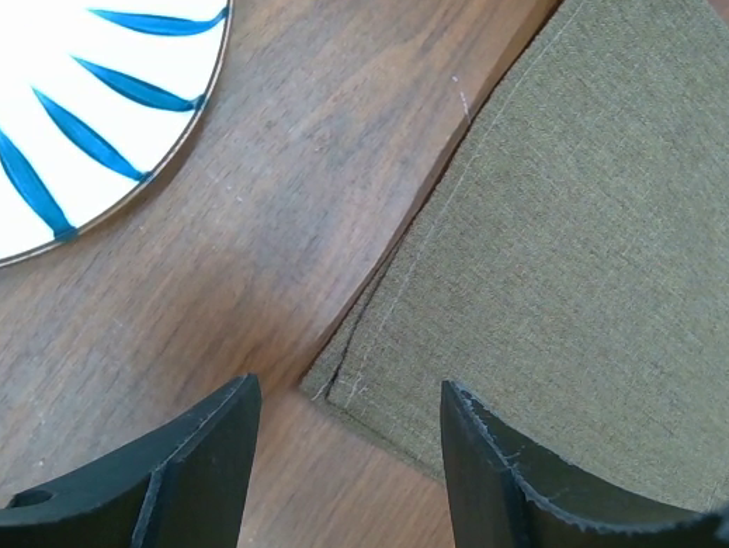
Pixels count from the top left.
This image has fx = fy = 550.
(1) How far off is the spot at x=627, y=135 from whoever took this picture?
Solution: About 25.3 centimetres.
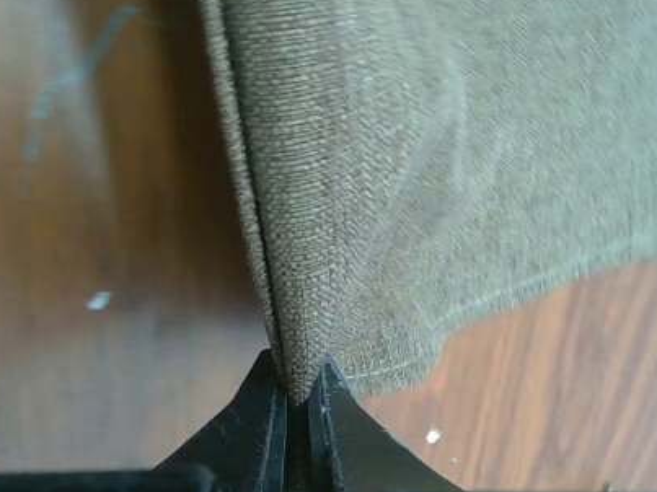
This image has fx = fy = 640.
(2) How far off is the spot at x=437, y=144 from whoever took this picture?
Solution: About 18.2 centimetres.
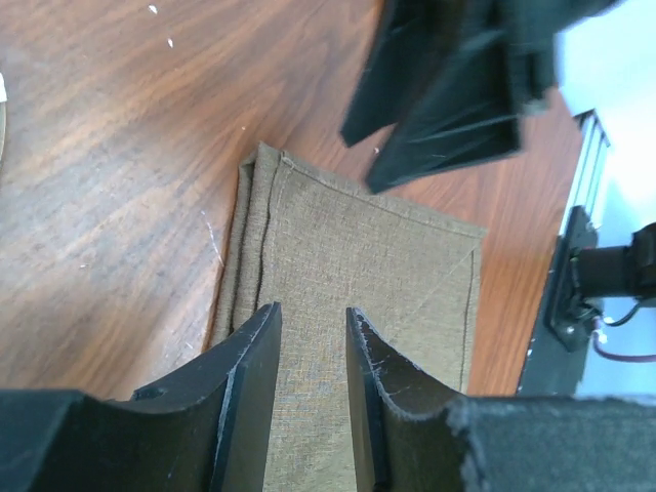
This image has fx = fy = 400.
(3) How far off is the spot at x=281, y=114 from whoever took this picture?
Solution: About 27.0 centimetres.
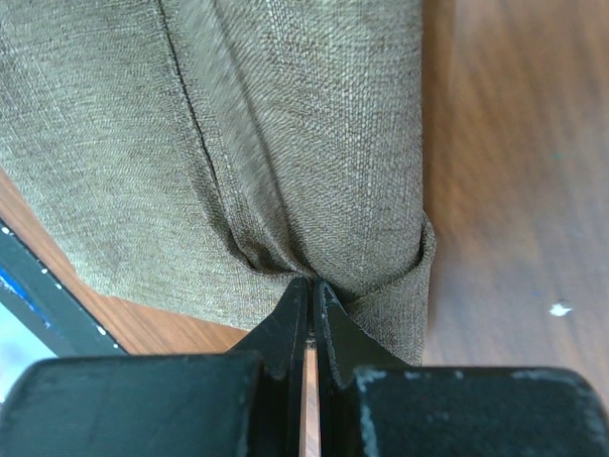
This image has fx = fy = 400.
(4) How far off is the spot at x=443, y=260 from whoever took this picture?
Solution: About 12.4 centimetres.
